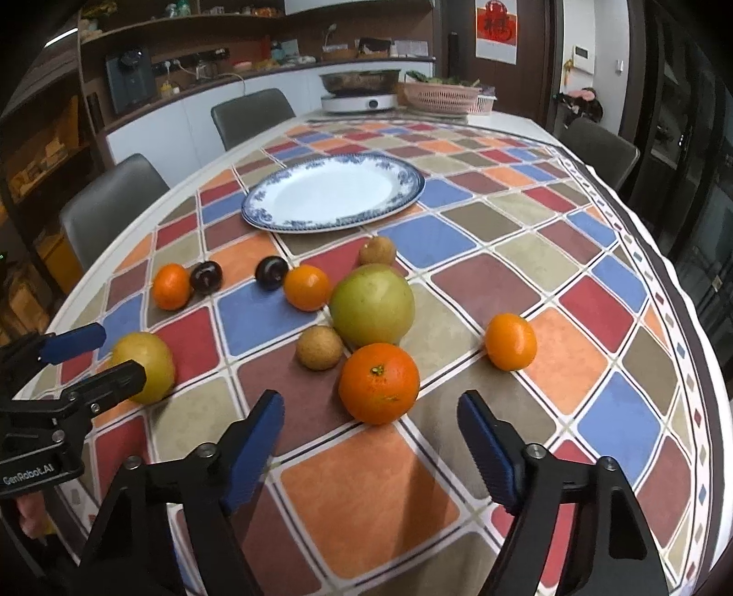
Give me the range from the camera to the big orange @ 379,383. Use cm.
12.4 cm
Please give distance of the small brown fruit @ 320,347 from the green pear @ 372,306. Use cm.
3.7 cm
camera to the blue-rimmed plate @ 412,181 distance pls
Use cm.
29.7 cm
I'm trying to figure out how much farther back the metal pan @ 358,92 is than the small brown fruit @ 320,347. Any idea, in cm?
49.0 cm
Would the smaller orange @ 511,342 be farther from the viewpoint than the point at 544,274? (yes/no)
No
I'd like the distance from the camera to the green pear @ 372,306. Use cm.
14.3 cm
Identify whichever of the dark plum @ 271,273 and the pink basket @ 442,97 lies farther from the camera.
The pink basket
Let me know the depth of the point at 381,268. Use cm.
15.2 cm
